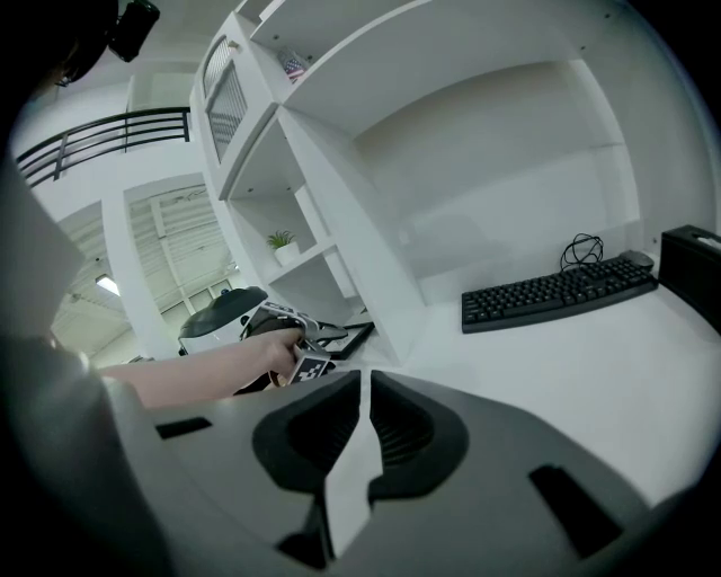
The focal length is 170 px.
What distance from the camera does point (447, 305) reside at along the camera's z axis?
41.5cm

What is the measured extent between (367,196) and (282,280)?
0.299 metres

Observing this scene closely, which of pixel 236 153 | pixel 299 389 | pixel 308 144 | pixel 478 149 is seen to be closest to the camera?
pixel 299 389

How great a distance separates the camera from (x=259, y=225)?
398 mm

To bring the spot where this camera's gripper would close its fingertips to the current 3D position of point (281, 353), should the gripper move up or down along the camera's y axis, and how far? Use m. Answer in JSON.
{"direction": "down", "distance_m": 0.033}

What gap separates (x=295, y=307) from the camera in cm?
44.4

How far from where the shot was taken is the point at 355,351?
395mm

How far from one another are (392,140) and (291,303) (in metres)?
0.503

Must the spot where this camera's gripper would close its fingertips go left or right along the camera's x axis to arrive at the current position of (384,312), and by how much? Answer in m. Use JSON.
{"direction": "right", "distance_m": 0.042}

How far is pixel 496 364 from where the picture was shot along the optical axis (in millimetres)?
204

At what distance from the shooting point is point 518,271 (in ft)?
1.063

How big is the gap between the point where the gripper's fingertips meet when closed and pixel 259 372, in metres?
0.162

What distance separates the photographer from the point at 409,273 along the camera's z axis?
0.424 meters

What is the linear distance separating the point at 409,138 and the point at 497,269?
388mm

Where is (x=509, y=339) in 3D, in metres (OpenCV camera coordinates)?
(0.244, 0.086, 0.228)

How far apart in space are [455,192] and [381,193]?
0.185 meters

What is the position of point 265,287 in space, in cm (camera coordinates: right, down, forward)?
(-25.6, -0.1, 40.3)

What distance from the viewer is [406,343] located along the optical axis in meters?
0.322

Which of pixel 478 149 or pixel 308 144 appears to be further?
pixel 478 149

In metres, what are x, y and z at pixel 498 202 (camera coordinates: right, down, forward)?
(0.303, -0.195, 0.302)

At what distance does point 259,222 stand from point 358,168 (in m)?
0.292

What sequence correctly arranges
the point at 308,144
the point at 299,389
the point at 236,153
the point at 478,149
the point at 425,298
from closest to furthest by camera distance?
the point at 299,389
the point at 308,144
the point at 236,153
the point at 478,149
the point at 425,298

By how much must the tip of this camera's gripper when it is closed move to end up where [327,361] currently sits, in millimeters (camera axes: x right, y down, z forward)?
(-45, 49, 118)

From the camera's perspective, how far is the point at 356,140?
376mm

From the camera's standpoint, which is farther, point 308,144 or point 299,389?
point 308,144

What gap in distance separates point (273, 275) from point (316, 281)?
16.6 cm
